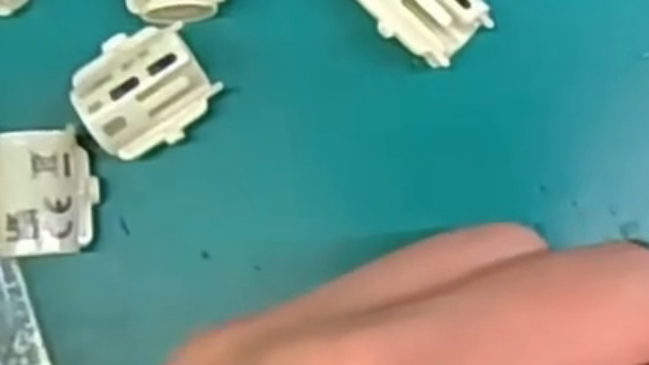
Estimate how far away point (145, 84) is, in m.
0.19
